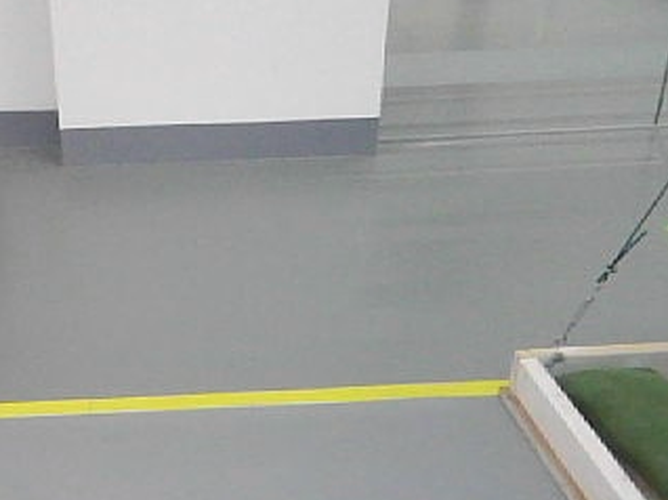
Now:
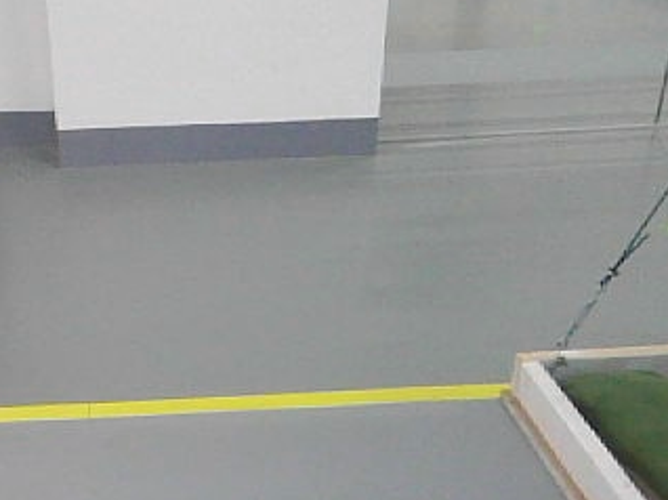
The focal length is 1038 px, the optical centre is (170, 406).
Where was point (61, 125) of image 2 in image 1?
[64, 124]
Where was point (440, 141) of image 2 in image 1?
[440, 141]
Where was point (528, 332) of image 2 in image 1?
[526, 330]
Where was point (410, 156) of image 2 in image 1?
[410, 156]
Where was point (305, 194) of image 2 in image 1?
[306, 193]
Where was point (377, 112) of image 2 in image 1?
[377, 112]
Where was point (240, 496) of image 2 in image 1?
[240, 491]
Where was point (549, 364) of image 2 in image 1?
[547, 361]
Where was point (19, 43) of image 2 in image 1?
[22, 42]
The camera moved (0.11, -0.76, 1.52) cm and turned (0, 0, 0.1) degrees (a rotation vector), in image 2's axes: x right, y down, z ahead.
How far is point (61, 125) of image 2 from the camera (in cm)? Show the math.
Same point in image 1: (64, 124)
Lens distortion: small
With the camera's turn undone = (64, 124) rotated by (0, 0, -0.1) degrees = (64, 124)
Shift in x = 64 − 61 = 3 px, too small to triangulate
Estimated depth ≈ 302.5 cm
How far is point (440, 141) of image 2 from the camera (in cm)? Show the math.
Same point in image 1: (440, 141)
Lens distortion: small
With the camera's turn undone = (440, 141) rotated by (0, 0, -0.1) degrees = (440, 141)
Shift in x = 440 − 440 = 0 px, too small to triangulate
Estimated depth ≈ 313.4 cm
